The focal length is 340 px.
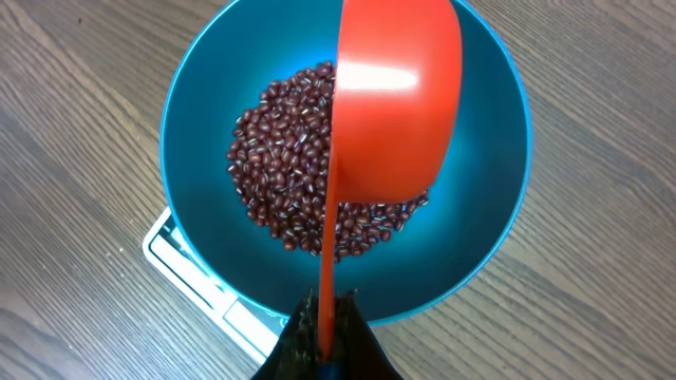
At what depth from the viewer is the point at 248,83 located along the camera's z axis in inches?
7.86

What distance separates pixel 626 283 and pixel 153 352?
1.111 feet

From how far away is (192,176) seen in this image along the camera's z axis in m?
0.17

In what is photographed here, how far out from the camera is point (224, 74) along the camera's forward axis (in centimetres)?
18.2

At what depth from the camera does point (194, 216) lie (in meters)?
0.16

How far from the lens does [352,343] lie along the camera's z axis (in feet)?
0.22

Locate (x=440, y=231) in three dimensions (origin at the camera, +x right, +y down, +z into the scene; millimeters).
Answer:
(58, 24, 188)

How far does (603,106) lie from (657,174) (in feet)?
0.20

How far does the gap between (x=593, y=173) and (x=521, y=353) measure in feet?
0.45

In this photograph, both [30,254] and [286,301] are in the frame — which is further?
[30,254]

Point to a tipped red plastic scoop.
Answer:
(395, 106)

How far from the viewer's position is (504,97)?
0.15 meters

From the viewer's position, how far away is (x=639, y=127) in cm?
24.3

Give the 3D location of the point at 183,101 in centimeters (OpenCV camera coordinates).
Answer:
(-7.3, -4.1, 16.3)

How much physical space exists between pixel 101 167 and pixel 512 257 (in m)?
0.31

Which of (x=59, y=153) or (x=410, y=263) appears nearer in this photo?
(x=410, y=263)

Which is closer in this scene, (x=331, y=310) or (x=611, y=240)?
(x=331, y=310)

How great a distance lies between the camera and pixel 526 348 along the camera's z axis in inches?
9.21
